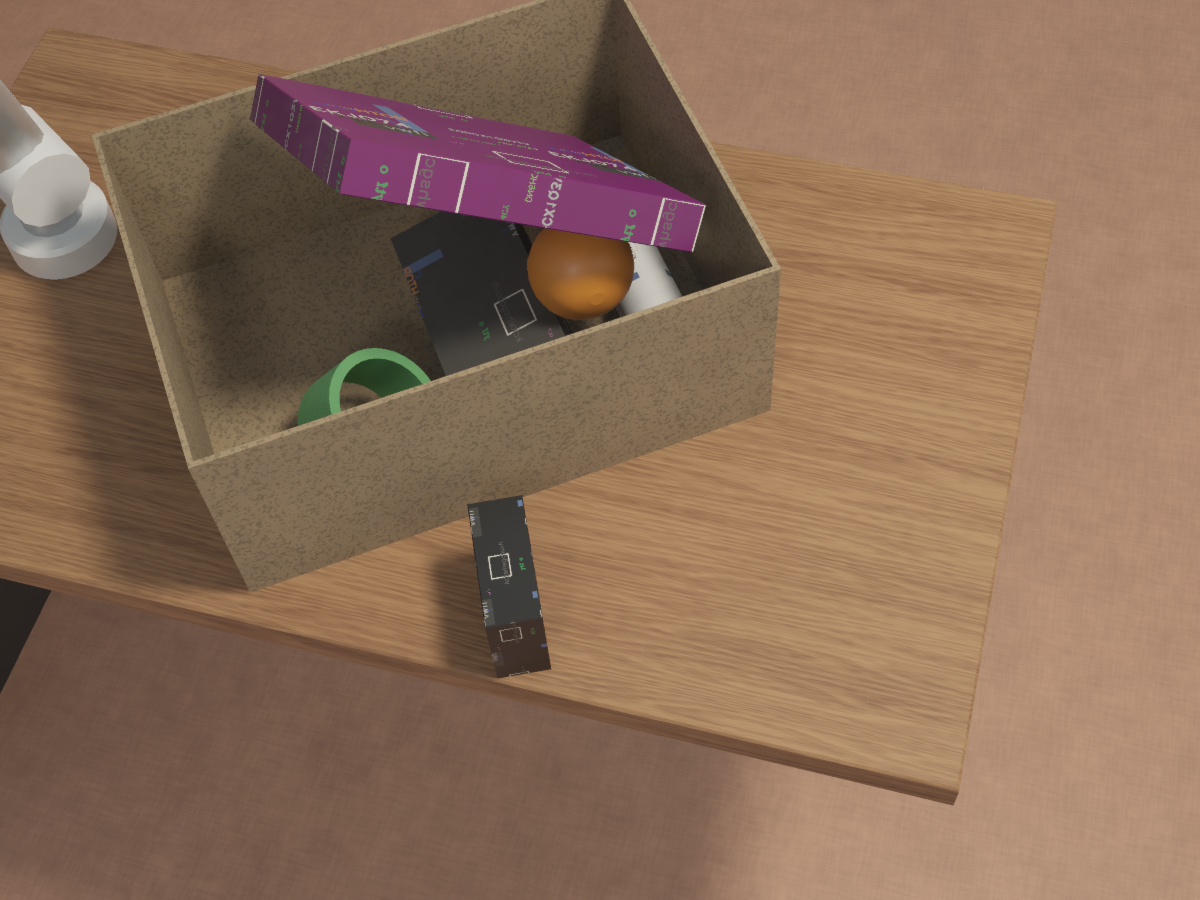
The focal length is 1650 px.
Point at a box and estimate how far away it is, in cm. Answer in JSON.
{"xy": [470, 165], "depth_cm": 100.9}
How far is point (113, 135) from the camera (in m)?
1.174
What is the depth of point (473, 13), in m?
2.508
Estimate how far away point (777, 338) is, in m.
1.258
